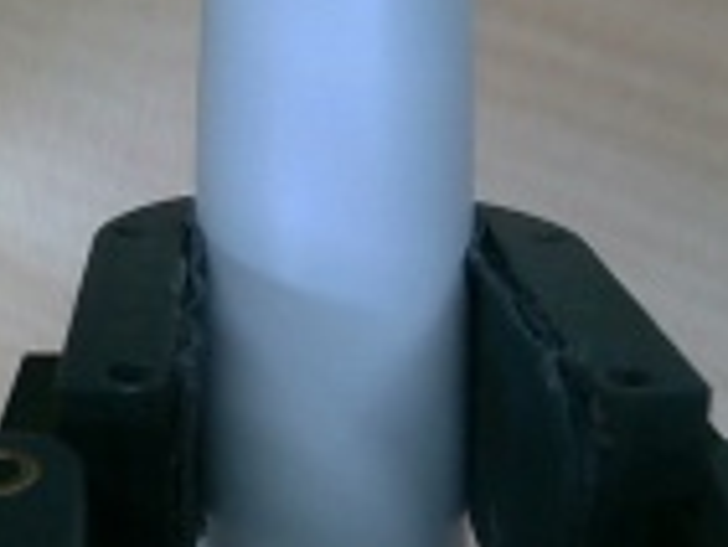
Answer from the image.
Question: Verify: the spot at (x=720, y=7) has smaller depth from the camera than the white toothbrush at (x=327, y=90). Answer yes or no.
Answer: No

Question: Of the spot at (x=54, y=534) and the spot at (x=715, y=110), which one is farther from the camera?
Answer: spot at (x=715, y=110)

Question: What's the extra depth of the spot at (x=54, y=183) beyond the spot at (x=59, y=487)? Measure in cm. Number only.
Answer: 11.4

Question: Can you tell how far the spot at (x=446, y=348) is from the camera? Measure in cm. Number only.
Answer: 9.4

